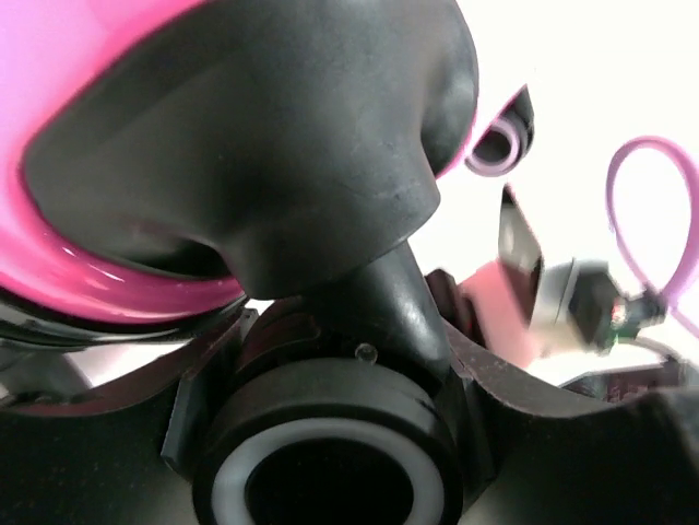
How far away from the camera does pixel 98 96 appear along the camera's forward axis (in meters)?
0.072

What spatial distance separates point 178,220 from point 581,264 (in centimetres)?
12.0

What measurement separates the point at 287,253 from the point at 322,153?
0.019 meters

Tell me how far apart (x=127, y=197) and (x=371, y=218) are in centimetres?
4.9

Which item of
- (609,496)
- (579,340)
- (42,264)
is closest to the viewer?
(609,496)

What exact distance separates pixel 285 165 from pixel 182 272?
5.7 centimetres

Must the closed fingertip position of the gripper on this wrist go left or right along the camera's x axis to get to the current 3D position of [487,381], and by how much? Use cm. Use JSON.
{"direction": "right", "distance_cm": 3.2}

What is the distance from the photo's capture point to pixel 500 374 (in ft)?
0.281

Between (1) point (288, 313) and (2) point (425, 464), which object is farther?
(1) point (288, 313)

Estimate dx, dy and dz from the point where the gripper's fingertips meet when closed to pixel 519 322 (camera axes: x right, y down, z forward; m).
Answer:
(0.069, 0.004, 0.013)

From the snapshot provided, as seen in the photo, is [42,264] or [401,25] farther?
[42,264]

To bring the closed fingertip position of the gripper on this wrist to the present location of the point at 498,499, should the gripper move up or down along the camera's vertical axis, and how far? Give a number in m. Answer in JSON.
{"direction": "down", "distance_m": 0.021}

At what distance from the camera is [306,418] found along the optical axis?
0.072 metres

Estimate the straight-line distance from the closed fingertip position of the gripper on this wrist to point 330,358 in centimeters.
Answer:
6.6

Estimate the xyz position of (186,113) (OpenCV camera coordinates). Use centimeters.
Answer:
(-2.8, -2.6, 7.1)

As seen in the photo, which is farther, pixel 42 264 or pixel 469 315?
pixel 469 315

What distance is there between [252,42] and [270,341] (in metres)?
0.057

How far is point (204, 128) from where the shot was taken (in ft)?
0.234

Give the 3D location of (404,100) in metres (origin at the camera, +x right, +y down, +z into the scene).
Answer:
(0.009, -0.030, 0.077)

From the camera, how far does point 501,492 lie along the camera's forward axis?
66 mm

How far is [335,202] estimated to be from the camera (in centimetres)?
7.5

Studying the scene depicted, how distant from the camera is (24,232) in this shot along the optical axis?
0.093 m

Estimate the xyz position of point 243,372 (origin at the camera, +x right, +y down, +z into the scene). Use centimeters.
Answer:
(-2.3, 2.2, 9.1)

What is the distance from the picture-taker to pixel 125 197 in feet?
0.274

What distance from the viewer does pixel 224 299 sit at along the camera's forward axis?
5.18 inches

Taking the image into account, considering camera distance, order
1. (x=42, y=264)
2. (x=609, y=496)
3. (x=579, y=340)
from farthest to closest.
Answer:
(x=579, y=340) > (x=42, y=264) > (x=609, y=496)

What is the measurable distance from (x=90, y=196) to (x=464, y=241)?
626 millimetres
